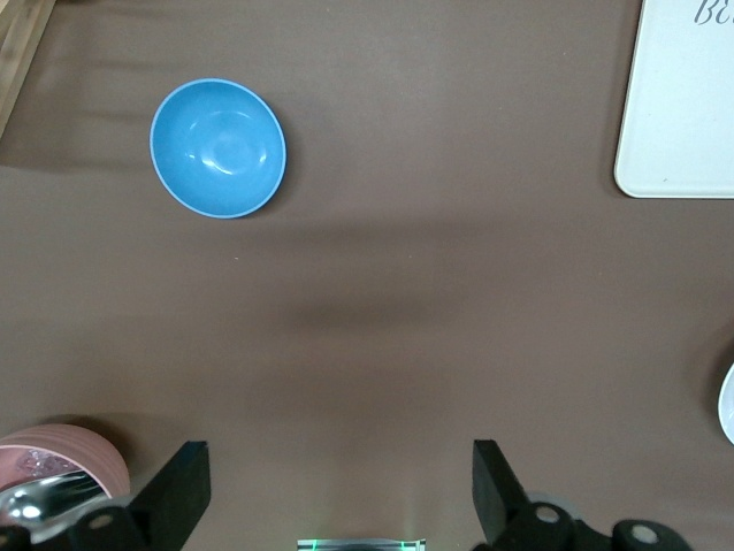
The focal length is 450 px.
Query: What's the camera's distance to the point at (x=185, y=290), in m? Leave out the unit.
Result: 0.546
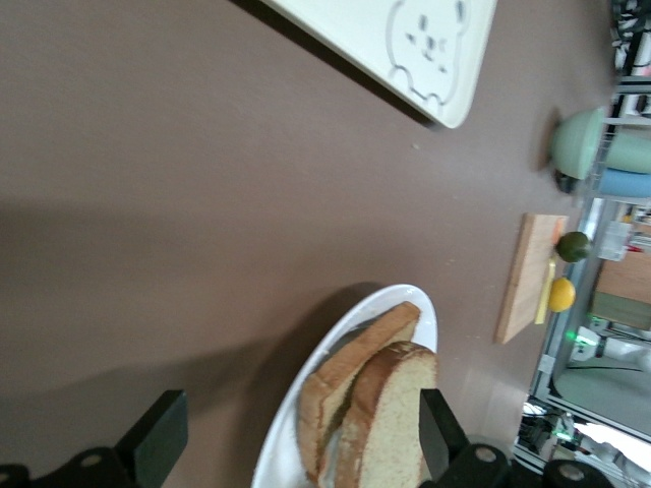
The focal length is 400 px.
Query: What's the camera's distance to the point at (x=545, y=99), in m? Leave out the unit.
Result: 0.586
